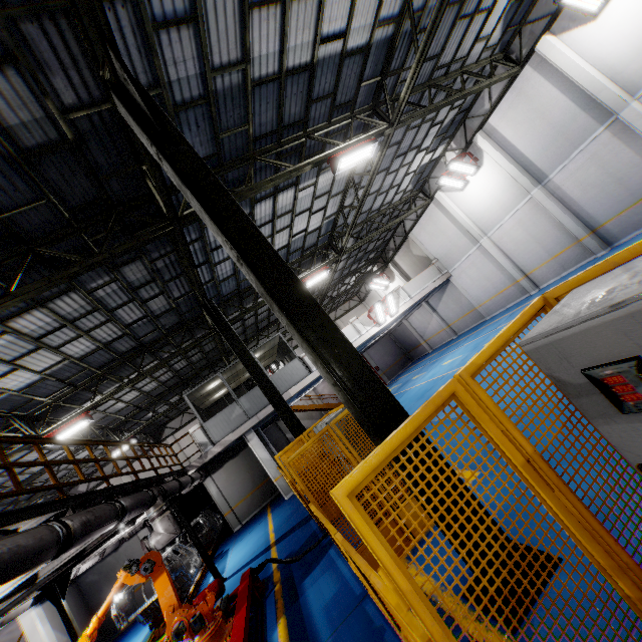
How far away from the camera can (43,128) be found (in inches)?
219

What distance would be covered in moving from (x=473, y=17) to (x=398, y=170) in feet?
20.3

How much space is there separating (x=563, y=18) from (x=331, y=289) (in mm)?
18680

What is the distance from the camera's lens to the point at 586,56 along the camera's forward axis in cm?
1153

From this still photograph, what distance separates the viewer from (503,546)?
3270mm

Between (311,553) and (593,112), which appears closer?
(311,553)

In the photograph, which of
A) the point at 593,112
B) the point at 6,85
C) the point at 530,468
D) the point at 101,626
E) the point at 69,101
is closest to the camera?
the point at 530,468

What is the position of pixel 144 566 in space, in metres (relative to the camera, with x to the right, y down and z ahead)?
(-3.26, 4.54, 5.94)

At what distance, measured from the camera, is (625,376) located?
1.40 meters

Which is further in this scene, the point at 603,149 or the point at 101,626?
the point at 101,626

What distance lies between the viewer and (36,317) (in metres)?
8.81

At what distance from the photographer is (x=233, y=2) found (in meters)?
5.84

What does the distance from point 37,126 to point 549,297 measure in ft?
25.7

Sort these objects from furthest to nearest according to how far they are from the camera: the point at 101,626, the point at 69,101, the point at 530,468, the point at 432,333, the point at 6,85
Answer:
the point at 432,333, the point at 101,626, the point at 69,101, the point at 6,85, the point at 530,468

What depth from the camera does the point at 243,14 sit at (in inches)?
240

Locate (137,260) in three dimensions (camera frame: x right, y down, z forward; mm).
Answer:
(-5440, -1803, 9539)

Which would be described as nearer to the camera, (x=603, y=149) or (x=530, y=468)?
(x=530, y=468)

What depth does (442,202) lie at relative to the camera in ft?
63.2

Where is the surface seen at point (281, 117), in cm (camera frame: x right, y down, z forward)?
(-106, -544, 859)

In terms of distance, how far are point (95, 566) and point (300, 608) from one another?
17.1 meters

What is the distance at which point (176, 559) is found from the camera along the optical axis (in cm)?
1164

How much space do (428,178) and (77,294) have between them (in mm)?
18620

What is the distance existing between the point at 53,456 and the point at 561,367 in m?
23.3
